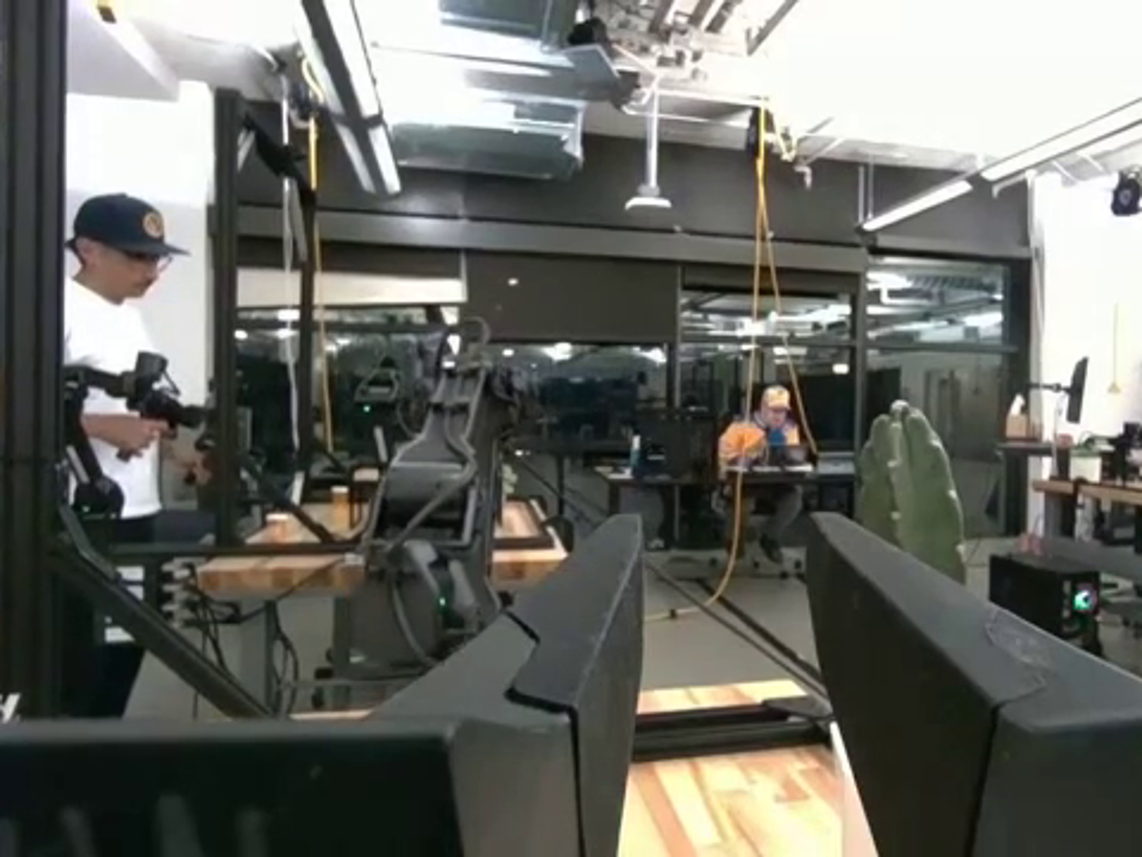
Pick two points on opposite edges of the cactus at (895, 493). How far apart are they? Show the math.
Physical size ≈ 5.9 cm
Opposite edges: (859, 495), (954, 491)
Size in the image = √((954 - 859)² + (495 - 491)²) = 95 px
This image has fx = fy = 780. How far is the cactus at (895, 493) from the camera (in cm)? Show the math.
Distance from the camera = focal length × physical size / size in the image = 780 × 5.9 / 95 = 48.4 cm
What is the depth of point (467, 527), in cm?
59.3
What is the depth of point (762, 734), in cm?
80.1
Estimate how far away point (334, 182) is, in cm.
474.9
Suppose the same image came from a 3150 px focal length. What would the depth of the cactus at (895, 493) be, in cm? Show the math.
Distance from the camera = focal length × physical size / size in the image = 3150 × 5.9 / 95 = 195.6 cm
